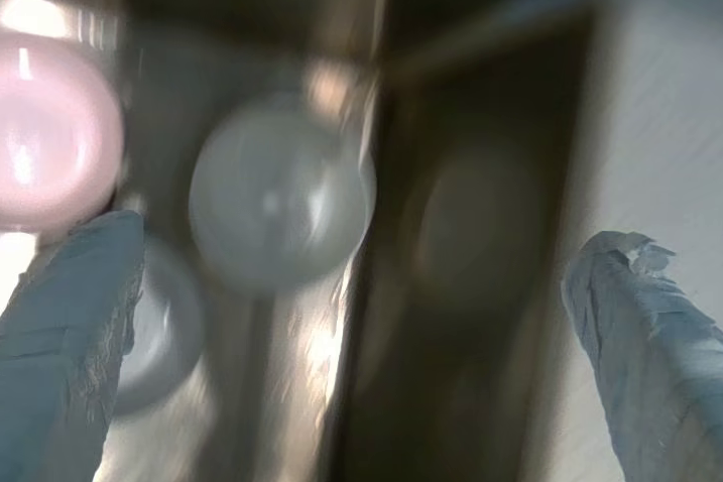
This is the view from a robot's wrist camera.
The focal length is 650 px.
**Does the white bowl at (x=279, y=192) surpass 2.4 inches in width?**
Yes

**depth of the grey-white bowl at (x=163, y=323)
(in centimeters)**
Somewhere near 44 centimeters.

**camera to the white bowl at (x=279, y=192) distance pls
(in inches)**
The white bowl at (x=279, y=192) sits about 17 inches away.

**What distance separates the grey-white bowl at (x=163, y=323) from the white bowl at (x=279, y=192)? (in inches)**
Roughly 5 inches in a straight line.

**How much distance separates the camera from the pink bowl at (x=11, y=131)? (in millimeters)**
Roughly 395 millimeters from the viewpoint.

